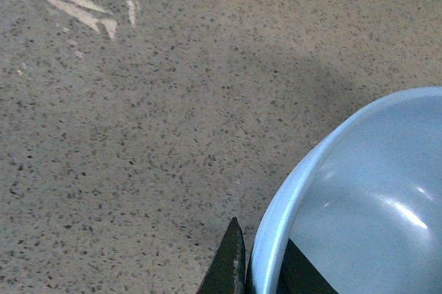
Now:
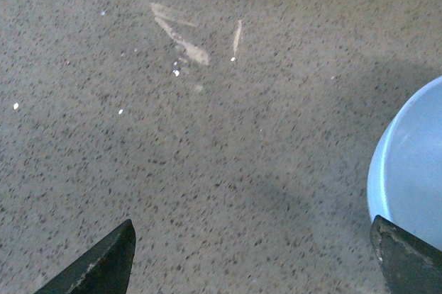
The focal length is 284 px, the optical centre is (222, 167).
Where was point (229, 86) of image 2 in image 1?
[93, 91]
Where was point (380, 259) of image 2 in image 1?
on the gripper
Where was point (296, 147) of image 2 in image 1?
[175, 175]
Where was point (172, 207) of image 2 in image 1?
[0, 260]
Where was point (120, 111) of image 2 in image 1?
out of view
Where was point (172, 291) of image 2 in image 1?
out of view
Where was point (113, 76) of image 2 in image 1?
out of view
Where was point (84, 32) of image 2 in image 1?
out of view
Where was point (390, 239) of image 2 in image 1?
on the gripper
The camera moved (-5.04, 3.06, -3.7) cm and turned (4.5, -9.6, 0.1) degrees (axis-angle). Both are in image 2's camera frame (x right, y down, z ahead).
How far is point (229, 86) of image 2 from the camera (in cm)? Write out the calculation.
Match in image 1: (93, 91)
Lens distortion: small
With the camera's turn undone = (93, 91) rotated by (-4.5, 9.6, -0.1) degrees = (148, 118)
Parallax in x = 148 - 229 = -81 px
Pixels from centre = 148 - 222 = -74 px
Depth = (focal length * move right - pixels from centre * move ahead) / parallax = (284 * (-5.04) - (-74) * (-3.7)) / (-81) = (-1431.36 - 273.8) / (-81) = -1705.16 / (-81) = 21.1 cm
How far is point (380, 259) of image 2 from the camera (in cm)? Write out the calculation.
Match in image 1: it moves with the camera, so can't triangulate
Estimated depth ~ 9.3 cm
